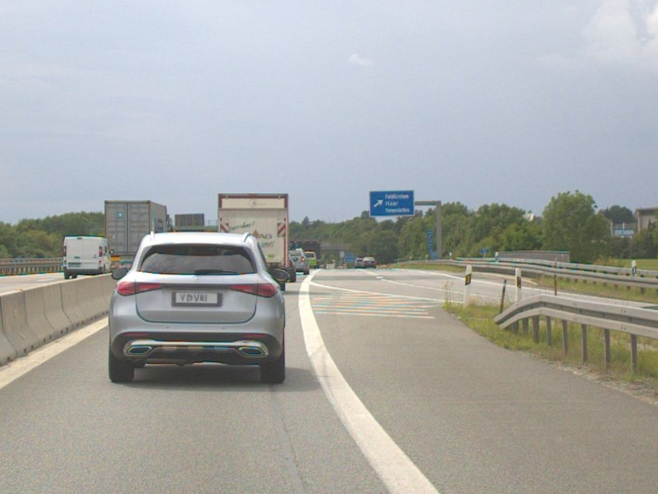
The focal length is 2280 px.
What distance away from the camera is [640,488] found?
14.2 metres

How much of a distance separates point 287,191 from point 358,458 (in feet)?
179

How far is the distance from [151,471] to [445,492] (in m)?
2.10

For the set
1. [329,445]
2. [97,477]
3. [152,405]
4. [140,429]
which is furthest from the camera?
[152,405]

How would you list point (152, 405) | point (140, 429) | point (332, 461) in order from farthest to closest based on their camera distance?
point (152, 405), point (140, 429), point (332, 461)

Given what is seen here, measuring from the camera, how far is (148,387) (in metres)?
23.2

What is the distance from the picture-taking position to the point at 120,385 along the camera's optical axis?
928 inches

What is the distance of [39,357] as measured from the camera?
28.6 m

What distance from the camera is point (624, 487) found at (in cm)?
1421

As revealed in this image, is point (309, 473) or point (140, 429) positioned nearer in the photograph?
point (309, 473)

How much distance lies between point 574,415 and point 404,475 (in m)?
5.46

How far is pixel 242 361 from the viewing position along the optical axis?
75.5 ft

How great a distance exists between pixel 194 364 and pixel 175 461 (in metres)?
7.53

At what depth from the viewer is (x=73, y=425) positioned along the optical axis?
1885 centimetres

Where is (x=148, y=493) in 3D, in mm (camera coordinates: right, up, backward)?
(-1078, -1458, -13542)

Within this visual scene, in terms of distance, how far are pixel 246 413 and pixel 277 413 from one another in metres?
0.27

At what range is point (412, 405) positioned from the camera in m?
20.9

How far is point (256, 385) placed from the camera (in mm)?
23784

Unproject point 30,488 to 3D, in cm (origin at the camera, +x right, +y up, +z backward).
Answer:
(-183, -147, -1390)

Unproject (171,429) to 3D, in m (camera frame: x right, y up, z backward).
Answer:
(-1.25, -1.44, -18.15)

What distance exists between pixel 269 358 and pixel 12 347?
5.42 m

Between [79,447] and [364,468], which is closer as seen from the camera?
[364,468]

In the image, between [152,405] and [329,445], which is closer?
[329,445]
